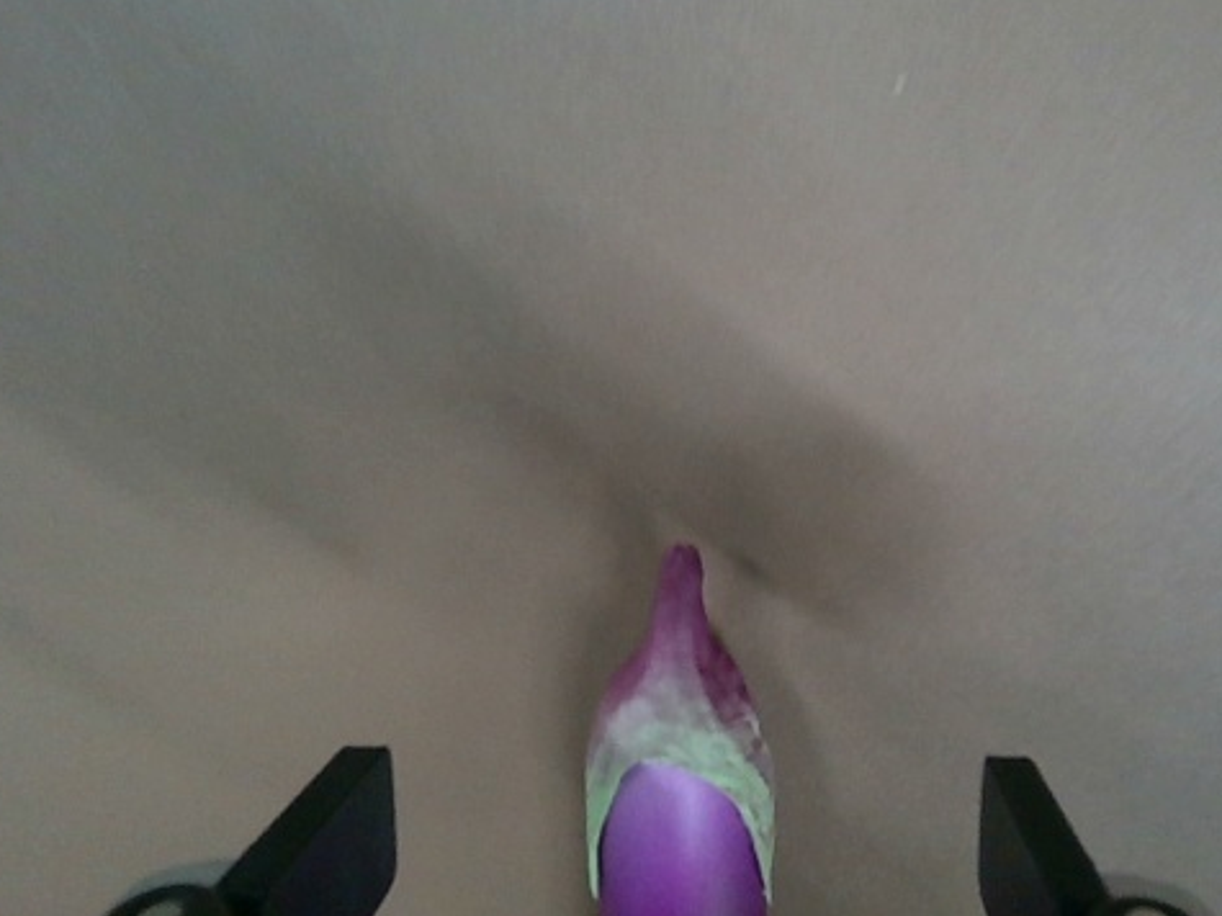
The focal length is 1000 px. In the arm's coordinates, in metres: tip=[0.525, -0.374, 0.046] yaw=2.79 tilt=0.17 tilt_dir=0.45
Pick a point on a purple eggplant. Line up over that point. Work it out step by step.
Purple eggplant: at (683, 863)
Spot straight below the gripper: (708, 751)
Error right in the picture ≈ -0.005 m
Error up in the picture ≈ -0.021 m
Picture right, in the arm's axes = (cos(yaw), sin(yaw)) = (cos(2.79), sin(2.79)) = (-0.939, 0.344)
Picture up, in the arm's axes = (-sin(yaw), cos(yaw)) = (-0.344, -0.939)
Move = error right × picture right + error up × picture up = -0.005 × (-0.939, 0.344) + (-0.021) × (-0.344, -0.939) = (0.012, 0.018) m
Goal = tip + move = (0.525, -0.374) + (0.012, 0.018) = (0.537, -0.356) m
Length of the move = √(0.012² + 0.018²) = 0.022 m
Already lined up (within 0.02 m)? 0.022 ≥ 0.02, so no
